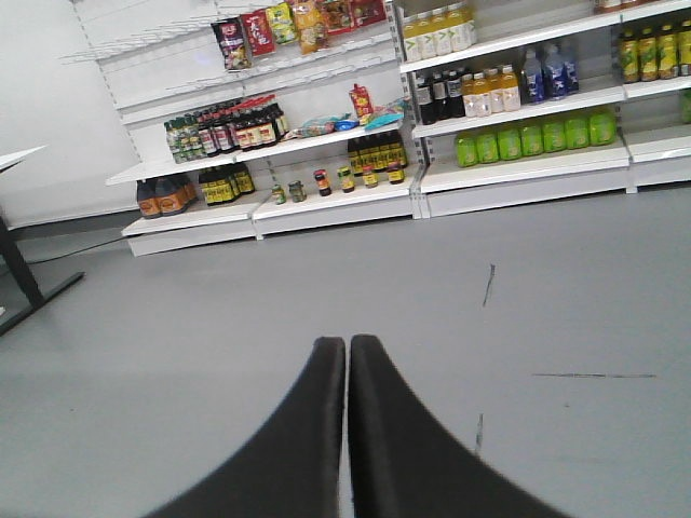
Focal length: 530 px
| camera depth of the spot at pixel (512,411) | 53.1 inches. |
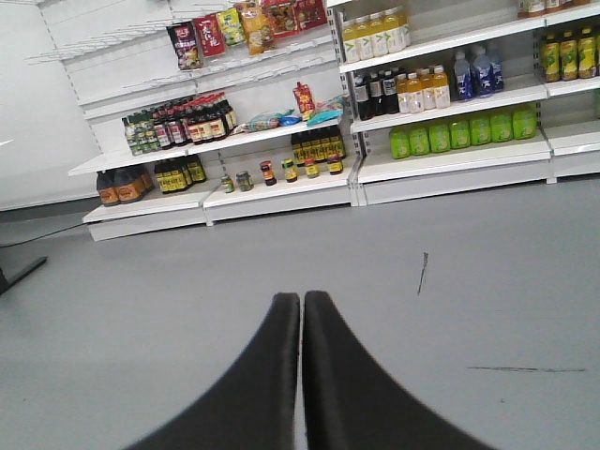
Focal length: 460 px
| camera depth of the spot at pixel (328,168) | 100.7 inches. |
